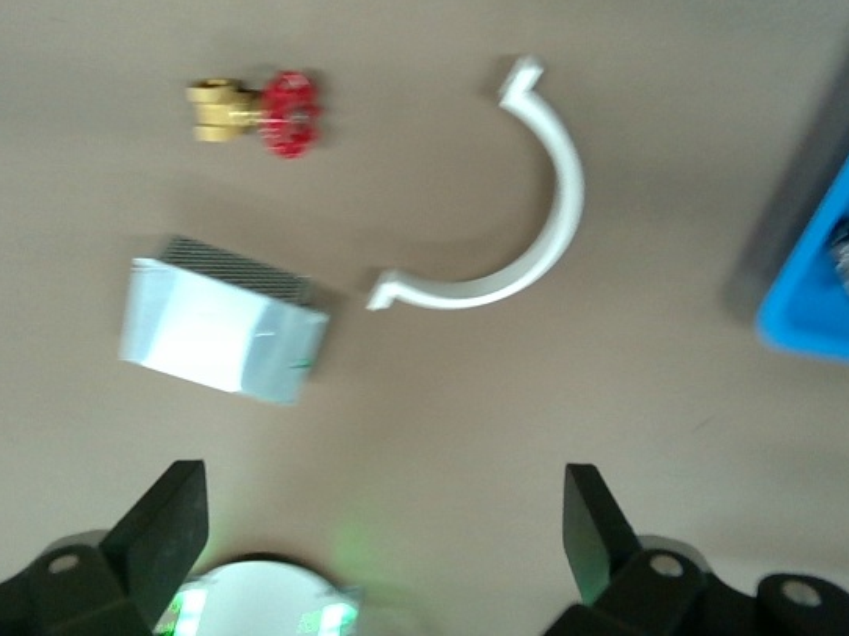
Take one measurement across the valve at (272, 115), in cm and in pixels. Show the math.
Actual size: about 7.7 cm
Endpoints: (195, 123), (320, 111)
Apparent size = sqrt((320 - 195)^2 + (123 - 111)^2) = 126 px
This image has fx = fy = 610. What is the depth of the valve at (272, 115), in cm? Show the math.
Distance from the camera = focal length * actual size / apparent size = 610 * 7.7 / 126 = 37.3 cm
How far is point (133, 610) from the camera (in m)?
0.09
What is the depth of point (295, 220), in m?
0.43
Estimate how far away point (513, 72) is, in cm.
37.0
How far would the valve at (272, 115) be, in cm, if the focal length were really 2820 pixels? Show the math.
Distance from the camera = focal length * actual size / apparent size = 2820 * 7.7 / 126 = 172.3 cm
